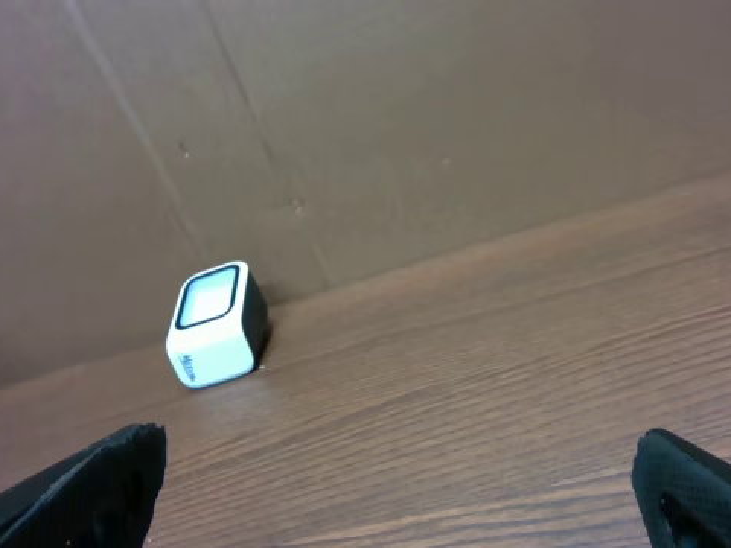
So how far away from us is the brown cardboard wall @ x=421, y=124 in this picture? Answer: Maybe 563 millimeters.
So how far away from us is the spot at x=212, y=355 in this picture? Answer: Maybe 526 millimeters.
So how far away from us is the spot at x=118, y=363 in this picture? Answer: Maybe 704 millimeters.
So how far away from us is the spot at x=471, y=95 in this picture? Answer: Maybe 543 millimeters.
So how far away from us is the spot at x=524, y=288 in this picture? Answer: Maybe 483 millimeters.
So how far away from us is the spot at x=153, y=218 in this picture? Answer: Maybe 646 millimeters.
